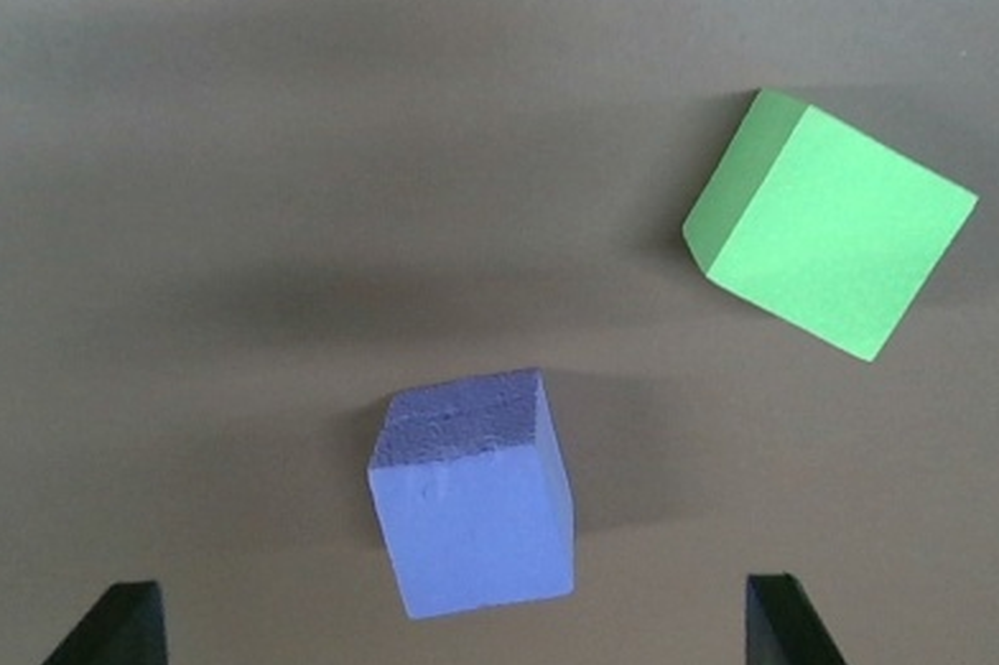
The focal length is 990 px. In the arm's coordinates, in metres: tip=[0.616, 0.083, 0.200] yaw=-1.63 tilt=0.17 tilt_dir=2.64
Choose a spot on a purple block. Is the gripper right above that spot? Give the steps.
Purple block: at (470, 482)
Going straight down, the gripper lands at: (529, 243)
Gap right in the picture ≈ -0.016 m
Gap up in the picture ≈ -0.065 m
Picture right, in the arm's axes = (cos(yaw), sin(yaw)) = (cos(-1.63), sin(-1.63)) = (-0.059, -0.998)
Picture up, in the arm's axes = (-sin(yaw), cos(yaw)) = (0.998, -0.059)
Move = gap right · picture right + gap up · picture up = -0.016 · (-0.059, -0.998) + (-0.065) · (0.998, -0.059) = (-0.064, 0.020) m
New position = tip + move = (0.616, 0.083) + (-0.064, 0.020) = (0.552, 0.103) m
Distance to move = √((-0.064)² + 0.020²) = 0.067 m
Lined up (within 0.02 m)? 0.067 ≥ 0.02, so no
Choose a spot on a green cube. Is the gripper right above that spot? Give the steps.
Green cube: at (826, 228)
Going straight down, the gripper lands at: (529, 243)
Gap right in the picture ≈ 0.093 m
Gap up in the picture ≈ 0.022 m
Picture right, in the arm's axes = (cos(yaw), sin(yaw)) = (cos(-1.63), sin(-1.63)) = (-0.059, -0.998)
Picture up, in the arm's axes = (-sin(yaw), cos(yaw)) = (0.998, -0.059)
Move = gap right · picture right + gap up · picture up = 0.093 · (-0.059, -0.998) + 0.022 · (0.998, -0.059) = (0.016, -0.094) m
New position = tip + move = (0.616, 0.083) + (0.016, -0.094) = (0.632, -0.011) m
Distance to move = √(0.016² + (-0.094)²) = 0.095 m
Lined up (within 0.02 m)? 0.095 ≥ 0.02, so no
